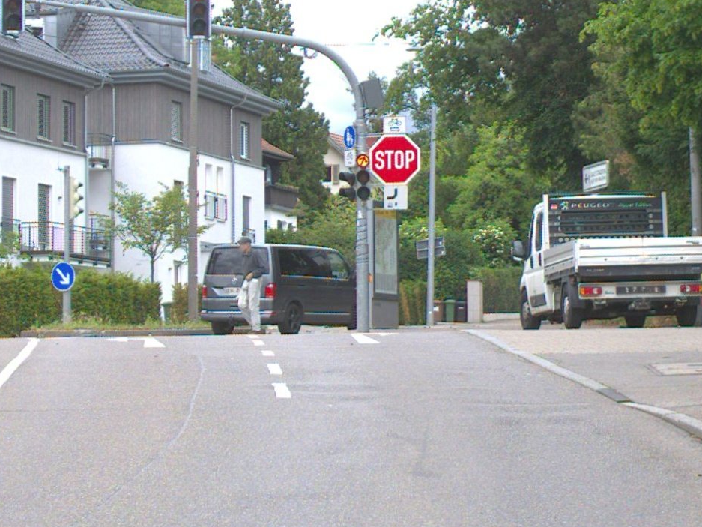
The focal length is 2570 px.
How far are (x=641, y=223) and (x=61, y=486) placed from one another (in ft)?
93.6

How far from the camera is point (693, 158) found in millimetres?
45173

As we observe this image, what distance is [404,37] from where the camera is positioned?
185 feet

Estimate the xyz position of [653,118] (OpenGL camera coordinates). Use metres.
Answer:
(5.41, 2.59, -46.00)

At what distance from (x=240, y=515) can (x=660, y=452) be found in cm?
439

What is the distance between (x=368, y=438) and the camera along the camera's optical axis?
17.6m

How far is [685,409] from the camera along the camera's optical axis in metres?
19.7

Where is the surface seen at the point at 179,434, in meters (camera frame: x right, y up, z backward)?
(-1.17, -1.16, -17.55)

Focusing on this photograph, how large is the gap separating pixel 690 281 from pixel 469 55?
1822 cm

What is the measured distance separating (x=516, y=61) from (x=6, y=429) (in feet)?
120

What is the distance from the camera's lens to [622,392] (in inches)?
859

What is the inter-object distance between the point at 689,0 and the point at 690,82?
165 cm

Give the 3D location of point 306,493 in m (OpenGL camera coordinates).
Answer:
(-0.24, -1.25, -14.04)

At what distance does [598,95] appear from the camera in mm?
55501

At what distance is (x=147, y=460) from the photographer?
51.7 ft

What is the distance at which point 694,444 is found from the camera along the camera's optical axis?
17.2m

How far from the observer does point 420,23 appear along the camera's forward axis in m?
55.8
